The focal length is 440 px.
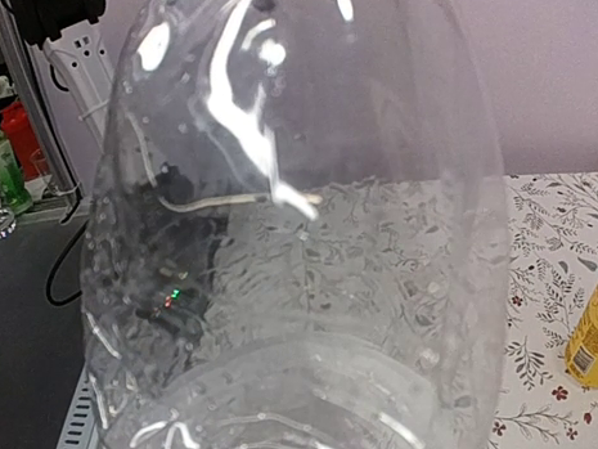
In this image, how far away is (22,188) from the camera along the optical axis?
746mm

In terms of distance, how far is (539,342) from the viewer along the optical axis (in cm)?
41.1

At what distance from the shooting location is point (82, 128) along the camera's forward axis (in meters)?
0.670

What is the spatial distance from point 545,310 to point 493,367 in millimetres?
108

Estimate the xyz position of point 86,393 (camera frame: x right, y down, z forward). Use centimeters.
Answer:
(-23.6, 18.5, 42.2)

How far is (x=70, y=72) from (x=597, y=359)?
1.967 ft

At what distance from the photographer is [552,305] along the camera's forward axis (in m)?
0.448

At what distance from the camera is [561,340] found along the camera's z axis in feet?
1.339

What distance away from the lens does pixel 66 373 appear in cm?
44.5

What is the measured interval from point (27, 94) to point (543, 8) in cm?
82.9

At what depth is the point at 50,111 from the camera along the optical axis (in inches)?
25.45

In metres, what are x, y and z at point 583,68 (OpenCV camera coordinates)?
(0.476, -0.267, 0.601)

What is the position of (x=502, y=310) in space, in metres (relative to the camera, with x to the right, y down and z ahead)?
(0.233, 0.096, 0.459)

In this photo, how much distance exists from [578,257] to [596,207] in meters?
0.139

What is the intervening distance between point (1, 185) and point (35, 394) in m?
0.475

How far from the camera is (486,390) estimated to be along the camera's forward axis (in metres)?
0.380

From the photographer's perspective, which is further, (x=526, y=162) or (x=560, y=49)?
(x=526, y=162)

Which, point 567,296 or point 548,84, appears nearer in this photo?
point 567,296

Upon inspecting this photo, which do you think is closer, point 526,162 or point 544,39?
point 544,39

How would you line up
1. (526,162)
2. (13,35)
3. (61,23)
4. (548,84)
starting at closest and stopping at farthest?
(61,23), (13,35), (548,84), (526,162)

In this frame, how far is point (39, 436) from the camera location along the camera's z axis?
0.376m

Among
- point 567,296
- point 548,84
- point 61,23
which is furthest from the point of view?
point 548,84

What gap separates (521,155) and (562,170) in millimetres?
104
